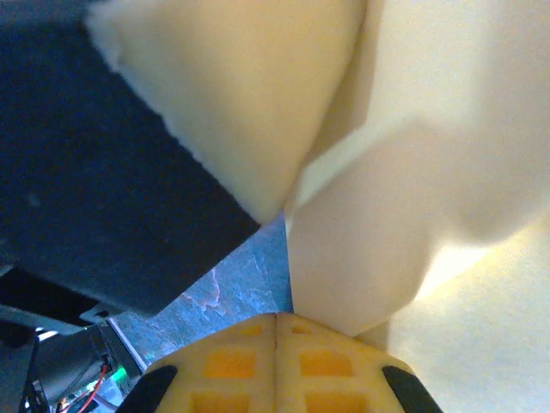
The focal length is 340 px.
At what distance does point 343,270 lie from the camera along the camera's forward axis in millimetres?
75

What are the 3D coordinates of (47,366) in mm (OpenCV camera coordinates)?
(-211, 149, 304)

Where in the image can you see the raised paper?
[369, 232]

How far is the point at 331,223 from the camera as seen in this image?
0.243 ft

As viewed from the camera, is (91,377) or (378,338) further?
(91,377)

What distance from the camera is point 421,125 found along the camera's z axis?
53mm

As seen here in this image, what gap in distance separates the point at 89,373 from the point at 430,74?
0.396m

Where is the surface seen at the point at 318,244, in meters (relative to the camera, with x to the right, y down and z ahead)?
(0.009, 0.010, 0.078)

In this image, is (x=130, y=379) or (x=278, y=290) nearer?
(x=278, y=290)

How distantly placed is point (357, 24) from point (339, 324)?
63 mm

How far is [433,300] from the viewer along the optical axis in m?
0.063

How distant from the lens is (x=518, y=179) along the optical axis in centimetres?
4.6

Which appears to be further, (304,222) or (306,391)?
(304,222)

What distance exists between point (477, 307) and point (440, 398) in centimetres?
2.4

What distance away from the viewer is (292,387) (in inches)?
2.25

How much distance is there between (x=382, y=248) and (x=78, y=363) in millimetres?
363

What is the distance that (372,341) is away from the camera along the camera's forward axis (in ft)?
0.245

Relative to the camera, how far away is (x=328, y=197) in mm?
73
